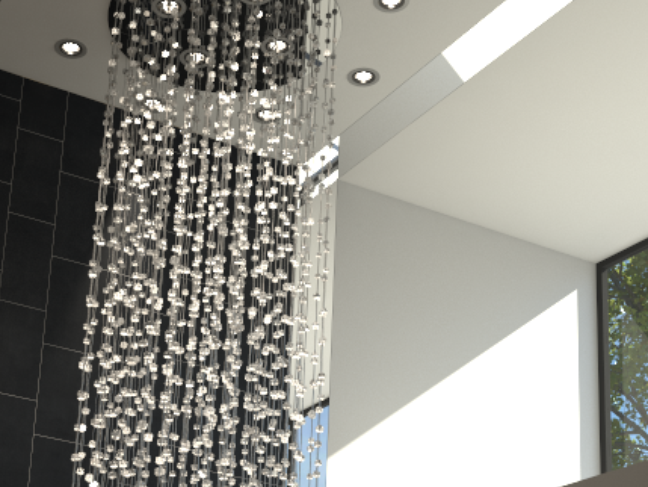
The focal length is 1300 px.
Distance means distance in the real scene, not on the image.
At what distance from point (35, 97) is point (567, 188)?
11.8 feet

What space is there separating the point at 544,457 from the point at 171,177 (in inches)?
129

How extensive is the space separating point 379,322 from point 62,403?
2424mm

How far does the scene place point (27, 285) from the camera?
24.8 ft

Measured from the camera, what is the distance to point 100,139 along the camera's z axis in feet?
26.9

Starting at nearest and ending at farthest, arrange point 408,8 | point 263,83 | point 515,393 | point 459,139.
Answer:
point 408,8 → point 263,83 → point 459,139 → point 515,393

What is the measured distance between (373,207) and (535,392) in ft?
5.72

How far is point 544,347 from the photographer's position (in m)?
9.64

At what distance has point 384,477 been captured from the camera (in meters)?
8.45

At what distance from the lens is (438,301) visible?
9.25 metres

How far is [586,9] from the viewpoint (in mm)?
7512

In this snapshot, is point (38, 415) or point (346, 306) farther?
point (346, 306)

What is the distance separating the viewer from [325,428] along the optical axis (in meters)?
8.34

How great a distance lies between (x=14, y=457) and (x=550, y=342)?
4251mm

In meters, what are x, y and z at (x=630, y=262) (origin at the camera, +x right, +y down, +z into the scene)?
(2.21, 0.17, 9.95)

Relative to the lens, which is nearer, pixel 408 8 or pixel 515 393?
pixel 408 8

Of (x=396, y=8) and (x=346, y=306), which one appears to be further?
(x=346, y=306)

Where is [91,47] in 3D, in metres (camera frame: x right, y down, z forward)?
(-1.36, -1.12, 7.82)

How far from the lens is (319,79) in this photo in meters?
8.09

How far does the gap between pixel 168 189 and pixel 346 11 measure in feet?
4.57

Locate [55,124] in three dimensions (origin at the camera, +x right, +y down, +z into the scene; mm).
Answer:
(-1641, -719, 8077)

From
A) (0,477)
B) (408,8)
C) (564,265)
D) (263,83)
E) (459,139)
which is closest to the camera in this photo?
(0,477)

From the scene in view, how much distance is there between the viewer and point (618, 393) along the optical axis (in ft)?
31.6
